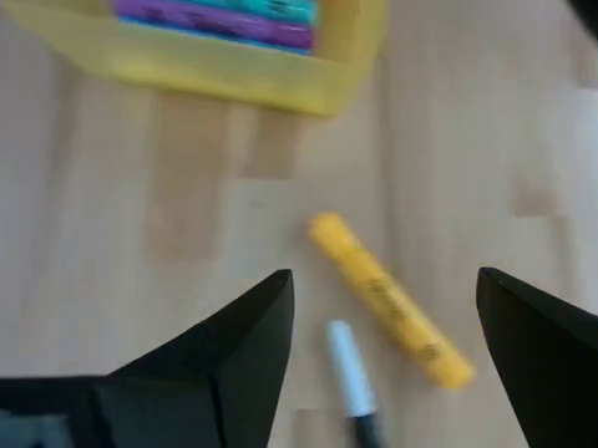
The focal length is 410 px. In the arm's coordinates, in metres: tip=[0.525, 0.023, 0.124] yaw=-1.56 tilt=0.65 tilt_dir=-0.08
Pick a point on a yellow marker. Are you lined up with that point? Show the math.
Yellow marker: at (389, 299)
Where the gripper would land if lowered straight down: (357, 317)
Gap right in the image ≈ 0.016 m
Gap up in the image ≈ 0.009 m
Image right, in the arm's axes = (cos(yaw), sin(yaw)) = (cos(-1.56), sin(-1.56)) = (0.011, -1.000)
Image up, in the arm's axes = (-sin(yaw), cos(yaw)) = (1.000, 0.011)
Move = gap right × image right + gap up × image up = 0.016 × (0.011, -1.000) + 0.009 × (1.000, 0.011) = (0.009, -0.016) m
Goal = tip + move = (0.525, 0.023) + (0.009, -0.016) = (0.534, 0.007) m
Length of the move = √(0.009² + (-0.016)²) = 0.018 m
Lined up (within 0.02 m)? 0.018 < 0.02, so yes
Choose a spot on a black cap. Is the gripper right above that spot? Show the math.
Black cap: at (366, 431)
Where the gripper would land if lowered straight down: (357, 317)
Gap right in the image ≈ 0.004 m
Gap up in the image ≈ -0.057 m
Image right, in the arm's axes = (cos(yaw), sin(yaw)) = (cos(-1.56), sin(-1.56)) = (0.011, -1.000)
Image up, in the arm's axes = (-sin(yaw), cos(yaw)) = (1.000, 0.011)
Move = gap right × image right + gap up × image up = 0.004 × (0.011, -1.000) + (-0.057) × (1.000, 0.011) = (-0.057, -0.005) m
Goal = tip + move = (0.525, 0.023) + (-0.057, -0.005) = (0.468, 0.018) m
Length of the move = √((-0.057)² + (-0.005)²) = 0.057 m
Lined up (within 0.02 m)? 0.057 ≥ 0.02, so no
